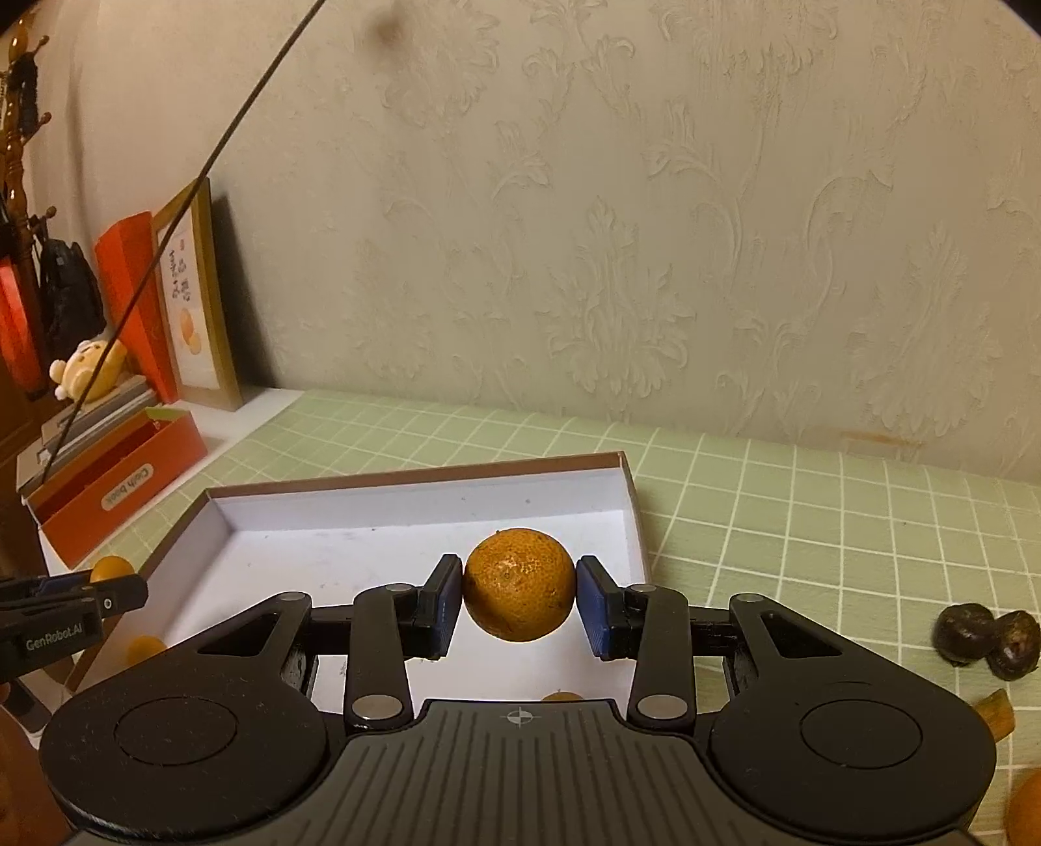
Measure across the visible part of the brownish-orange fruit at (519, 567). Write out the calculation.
Actual size ≈ 3.2 cm
Endpoints: (519, 528), (519, 641)
Apparent size = 641 − 528 = 113 px
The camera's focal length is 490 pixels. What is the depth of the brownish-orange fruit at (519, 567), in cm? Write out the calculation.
Depth = focal length × actual size ÷ apparent size = 490 × 3.2 ÷ 113 = 13.9 cm
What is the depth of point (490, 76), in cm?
31.5
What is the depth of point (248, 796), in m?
0.04
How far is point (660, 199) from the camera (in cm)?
31.7
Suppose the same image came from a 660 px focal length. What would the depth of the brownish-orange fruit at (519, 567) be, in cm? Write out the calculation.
Depth = focal length × actual size ÷ apparent size = 660 × 3.2 ÷ 113 = 18.7 cm
